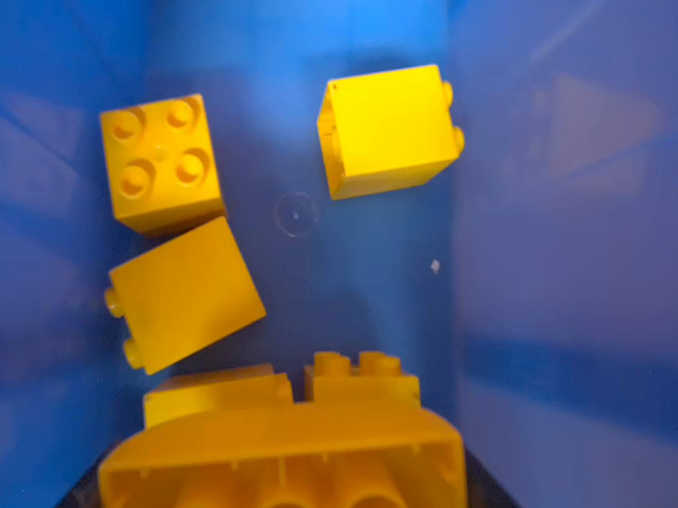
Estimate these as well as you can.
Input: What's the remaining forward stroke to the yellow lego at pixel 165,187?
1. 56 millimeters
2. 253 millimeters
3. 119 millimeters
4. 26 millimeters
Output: 1
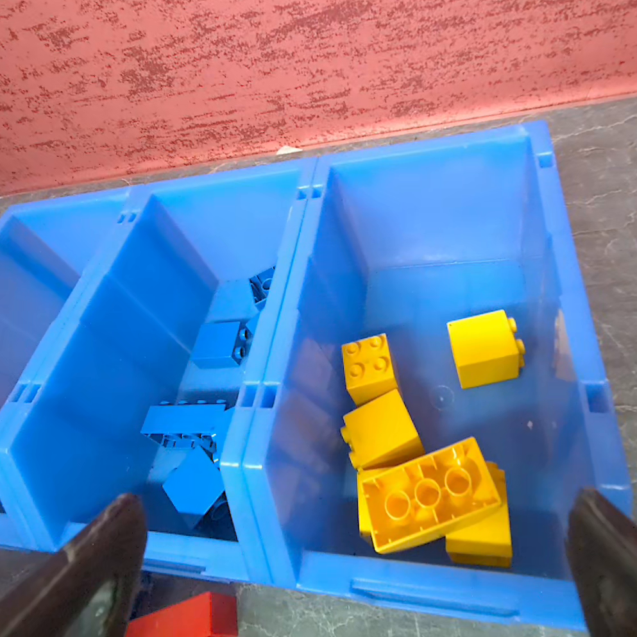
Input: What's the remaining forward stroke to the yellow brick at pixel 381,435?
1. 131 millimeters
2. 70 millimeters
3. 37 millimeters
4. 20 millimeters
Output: 1
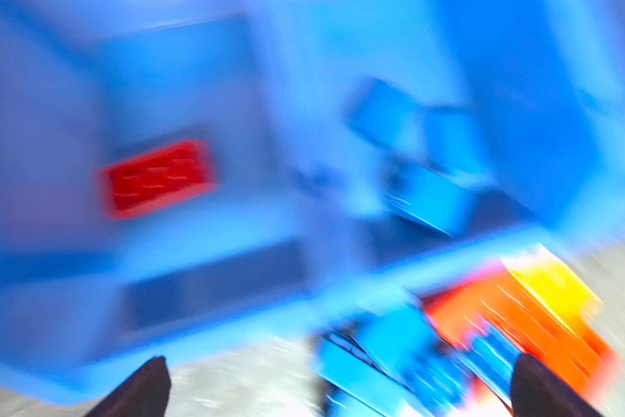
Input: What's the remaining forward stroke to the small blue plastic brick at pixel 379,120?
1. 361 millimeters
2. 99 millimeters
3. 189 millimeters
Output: 3
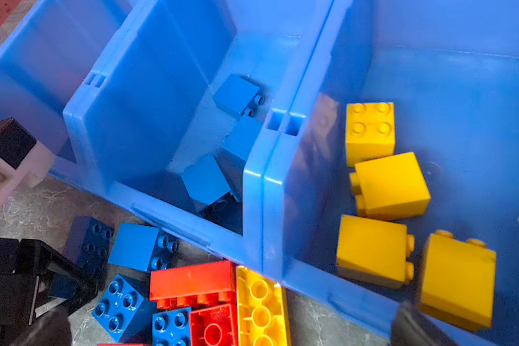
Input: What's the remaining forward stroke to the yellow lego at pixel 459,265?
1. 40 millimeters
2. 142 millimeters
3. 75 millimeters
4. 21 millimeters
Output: 3
